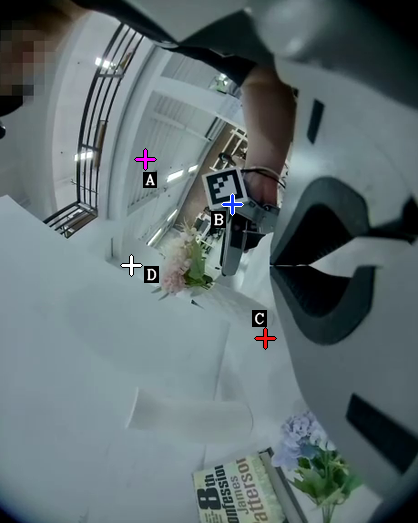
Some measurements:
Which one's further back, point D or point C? point D
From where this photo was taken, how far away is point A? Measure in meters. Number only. 2.38
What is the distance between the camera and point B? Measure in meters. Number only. 0.22
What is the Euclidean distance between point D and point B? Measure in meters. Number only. 3.80
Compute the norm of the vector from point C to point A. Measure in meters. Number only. 3.47
